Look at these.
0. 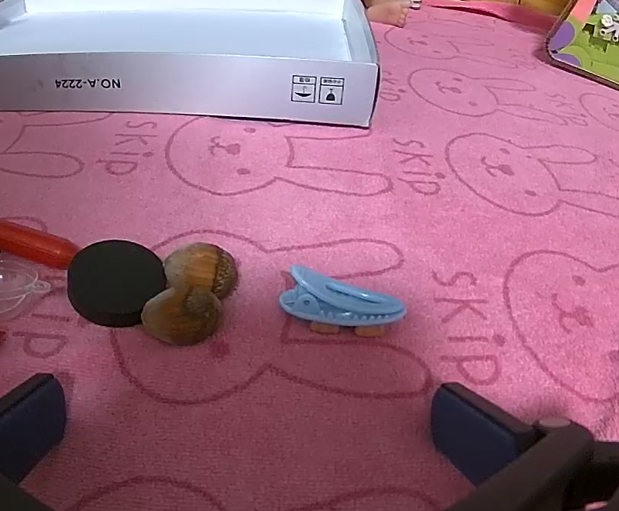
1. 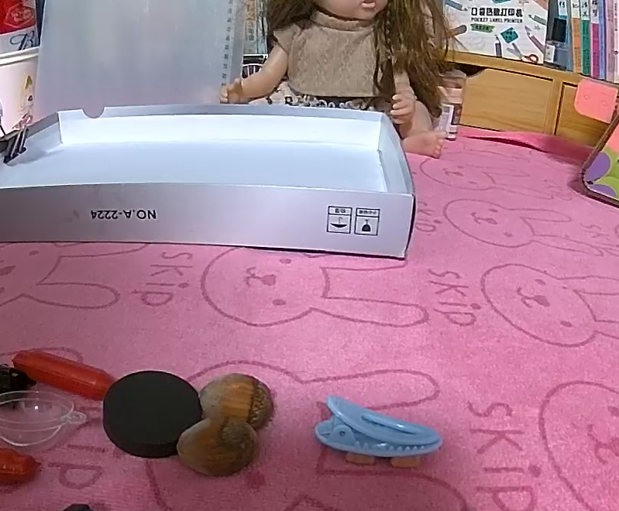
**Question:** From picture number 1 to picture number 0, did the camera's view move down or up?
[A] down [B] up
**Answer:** A

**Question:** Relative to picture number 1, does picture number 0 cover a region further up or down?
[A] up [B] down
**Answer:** B

